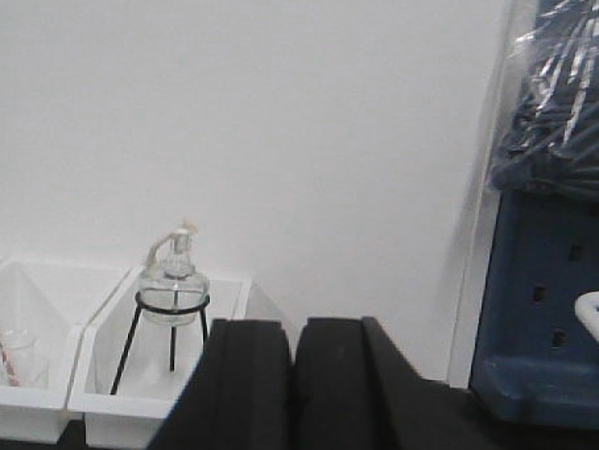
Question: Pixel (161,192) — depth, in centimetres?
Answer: 82.4 centimetres

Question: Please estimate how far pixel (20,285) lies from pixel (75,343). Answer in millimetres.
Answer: 226 millimetres

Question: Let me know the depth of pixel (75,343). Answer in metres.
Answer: 0.659 metres

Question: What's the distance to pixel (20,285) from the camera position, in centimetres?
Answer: 83.8 centimetres

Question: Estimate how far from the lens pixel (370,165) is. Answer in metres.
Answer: 0.812 metres

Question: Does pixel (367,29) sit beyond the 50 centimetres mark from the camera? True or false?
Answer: true

